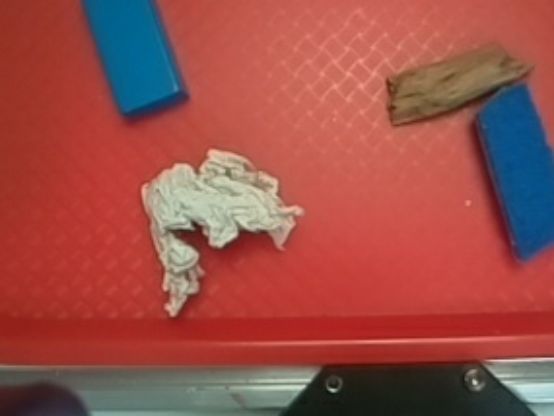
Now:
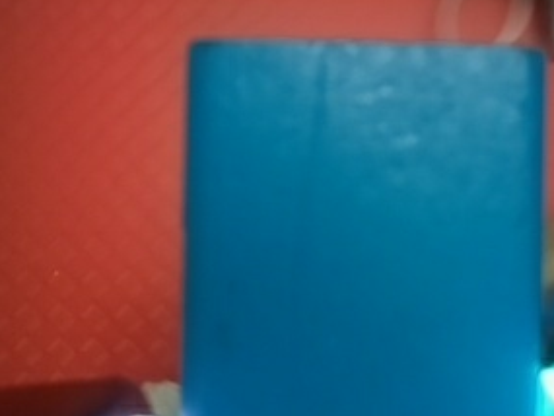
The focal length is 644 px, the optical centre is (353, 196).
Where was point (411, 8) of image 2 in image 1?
out of view
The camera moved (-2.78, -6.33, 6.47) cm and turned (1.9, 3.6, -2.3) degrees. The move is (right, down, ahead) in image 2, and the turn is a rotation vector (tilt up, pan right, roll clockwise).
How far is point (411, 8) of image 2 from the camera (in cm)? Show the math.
Same point in image 1: out of view, so can't triangulate
Depth: about 22.7 cm
